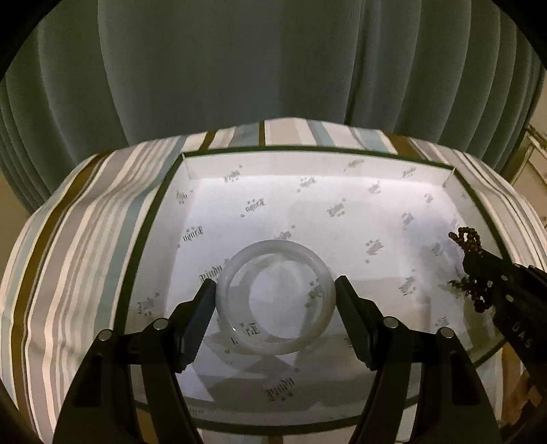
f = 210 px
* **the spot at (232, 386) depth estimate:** 9.8 cm.
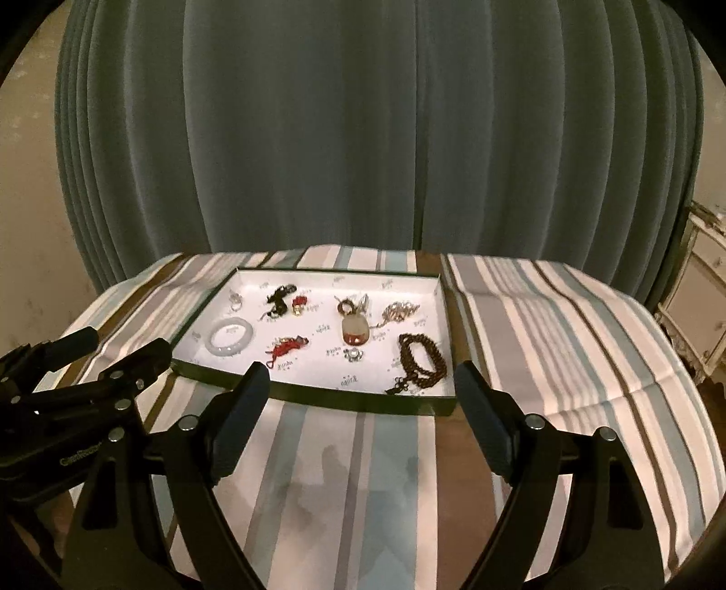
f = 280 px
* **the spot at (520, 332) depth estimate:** 33.5 cm.
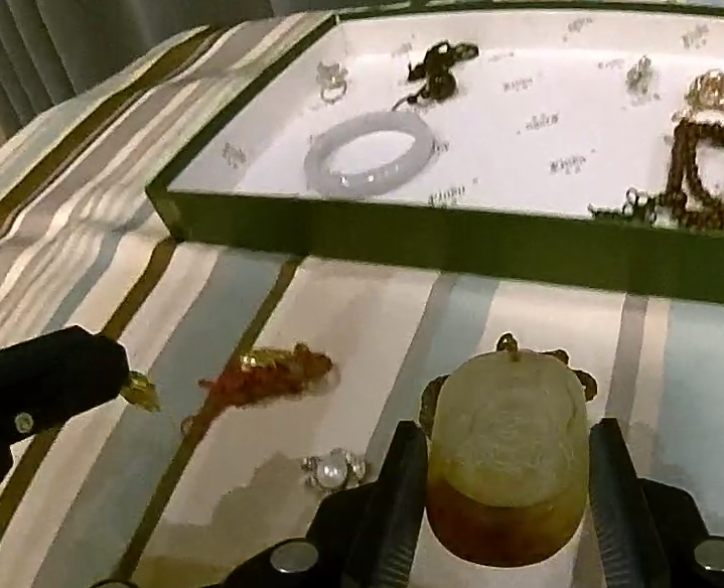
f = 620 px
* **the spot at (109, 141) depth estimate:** 47.7 cm.
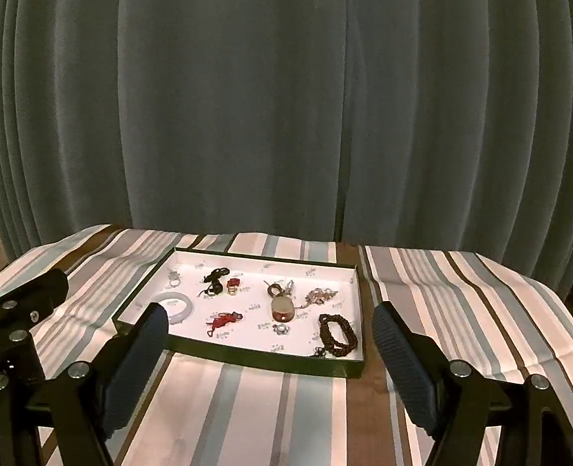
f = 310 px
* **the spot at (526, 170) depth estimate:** 75.5 cm.
